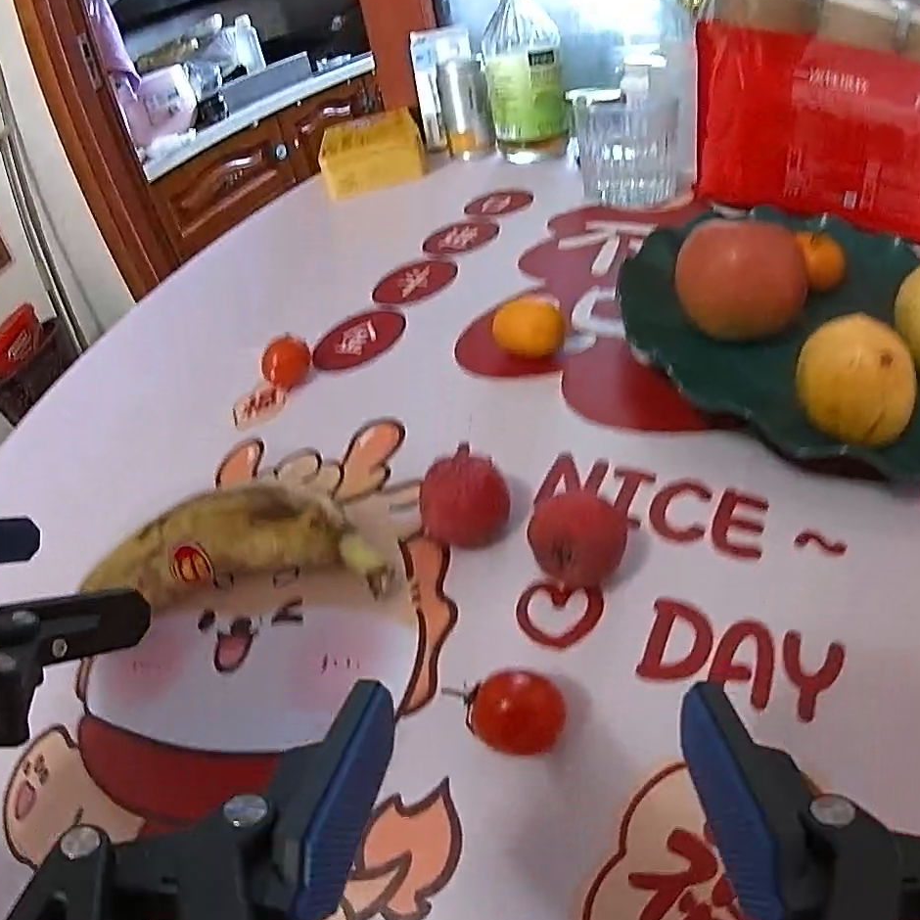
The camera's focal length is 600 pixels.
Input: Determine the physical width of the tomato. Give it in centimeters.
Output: 3.0
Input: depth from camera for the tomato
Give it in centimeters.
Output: 16.6
